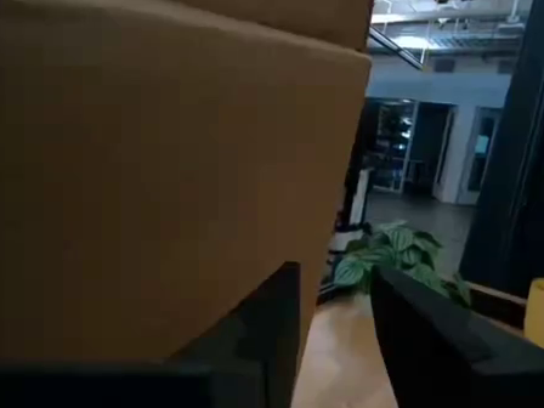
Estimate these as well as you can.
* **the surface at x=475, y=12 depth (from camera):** 407.3 cm.
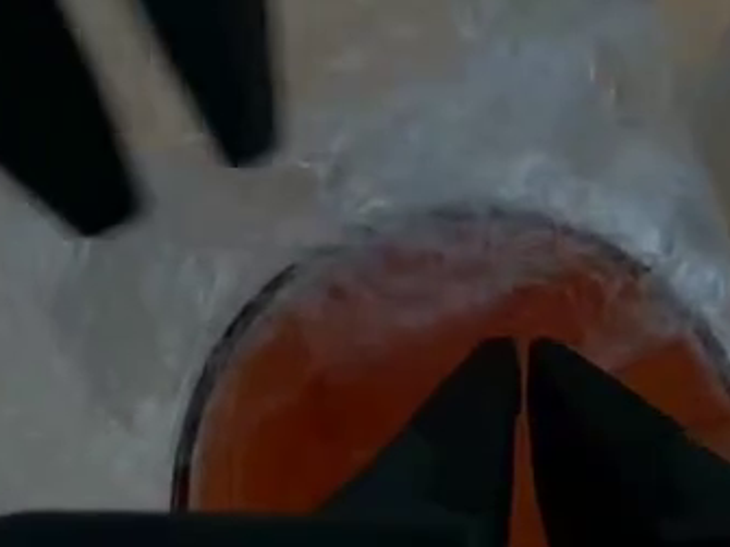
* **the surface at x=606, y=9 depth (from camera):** 22.3 cm.
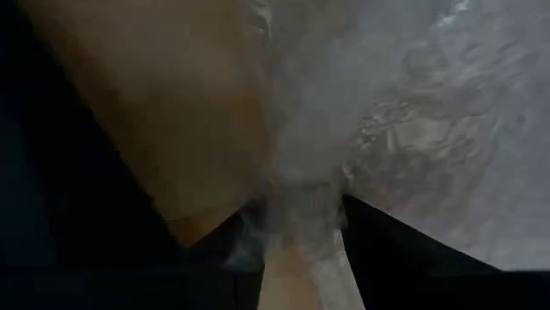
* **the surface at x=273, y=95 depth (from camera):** 9.5 cm.
